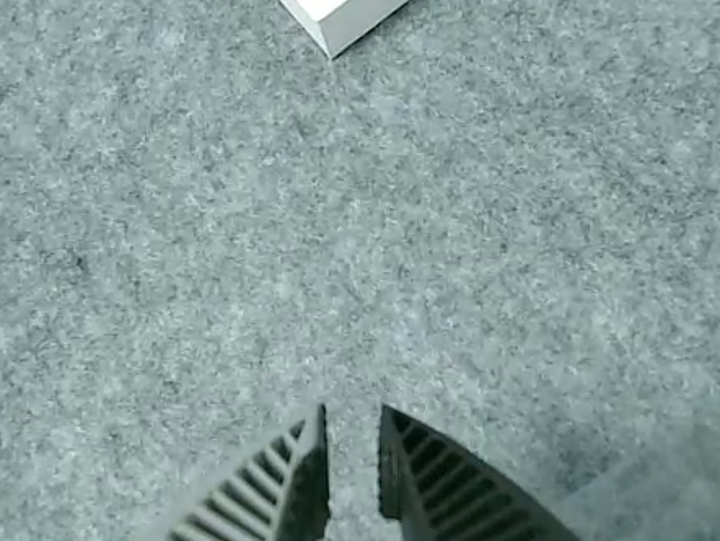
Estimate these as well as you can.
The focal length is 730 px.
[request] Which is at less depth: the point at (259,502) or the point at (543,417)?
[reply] The point at (259,502).
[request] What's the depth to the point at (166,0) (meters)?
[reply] About 0.257 m.
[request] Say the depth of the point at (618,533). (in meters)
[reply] About 0.193 m.
